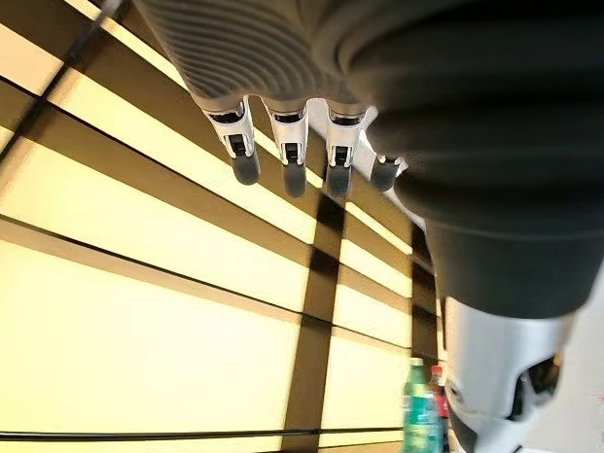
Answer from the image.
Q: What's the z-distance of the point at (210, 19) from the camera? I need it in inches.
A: Measured from the camera, the point at (210, 19) is 3.0 inches away.
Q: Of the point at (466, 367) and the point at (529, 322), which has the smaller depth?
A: Between the point at (466, 367) and the point at (529, 322), the one that comes first in depth is the point at (529, 322).
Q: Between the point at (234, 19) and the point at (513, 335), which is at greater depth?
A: Of the pair the point at (234, 19) and the point at (513, 335), the one farther out is the point at (513, 335).
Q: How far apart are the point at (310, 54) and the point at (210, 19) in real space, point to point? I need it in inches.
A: The segment joining the point at (310, 54) and the point at (210, 19) has a length of 1.0 inches.
